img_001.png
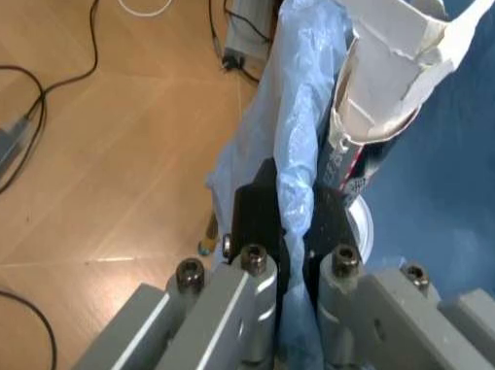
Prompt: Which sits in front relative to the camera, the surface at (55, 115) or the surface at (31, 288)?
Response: The surface at (31, 288)

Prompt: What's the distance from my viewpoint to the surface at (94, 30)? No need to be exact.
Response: ~0.94 m

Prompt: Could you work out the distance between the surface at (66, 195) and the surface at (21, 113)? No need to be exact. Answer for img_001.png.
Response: ~0.21 m

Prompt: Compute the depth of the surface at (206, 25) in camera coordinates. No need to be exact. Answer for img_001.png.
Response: ~1.03 m

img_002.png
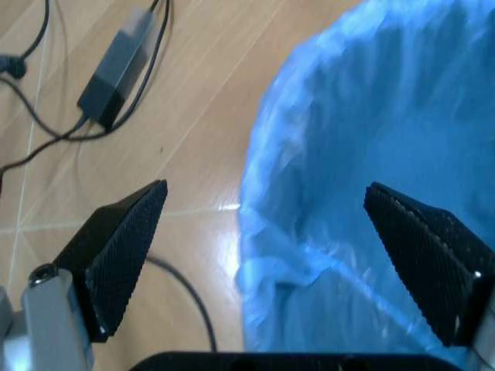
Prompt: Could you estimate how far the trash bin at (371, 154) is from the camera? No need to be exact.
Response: ~0.23 m

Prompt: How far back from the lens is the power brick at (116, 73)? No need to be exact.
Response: ~0.43 m

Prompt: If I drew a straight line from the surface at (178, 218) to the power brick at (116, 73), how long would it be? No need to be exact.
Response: ~0.22 m

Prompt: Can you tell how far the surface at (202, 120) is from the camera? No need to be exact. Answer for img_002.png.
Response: ~0.42 m

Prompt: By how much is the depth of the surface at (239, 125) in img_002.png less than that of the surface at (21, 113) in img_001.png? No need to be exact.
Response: 0.43 m

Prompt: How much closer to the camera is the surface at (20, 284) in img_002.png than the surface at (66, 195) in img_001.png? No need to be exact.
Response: 0.42 m

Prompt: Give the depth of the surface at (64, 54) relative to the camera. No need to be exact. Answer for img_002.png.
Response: ~0.48 m

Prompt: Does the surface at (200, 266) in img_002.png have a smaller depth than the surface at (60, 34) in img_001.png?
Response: Yes

